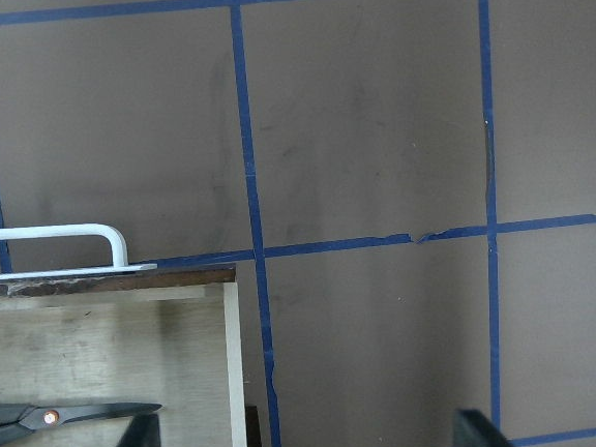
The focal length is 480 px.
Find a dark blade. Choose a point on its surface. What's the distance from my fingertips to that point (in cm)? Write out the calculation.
Where the fingertips would meet: at (303, 422), depth ≈ 16.0 cm
Dark blade: at (42, 416), depth ≈ 35.8 cm
Forward = object depth - fingertip depth = 35.8 - 16.0 = 19.8 cm
Right of the fingertips ≈ -18.2 cm
Down from the fingertips ≈ 7.1 cm
Distance = √(forward² + right² + down²) = √(19.8² + (-18.2)² + 7.1²) = 27.8 cm
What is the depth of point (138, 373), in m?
0.367
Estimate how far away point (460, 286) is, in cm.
49.8
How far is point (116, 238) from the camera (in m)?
0.328
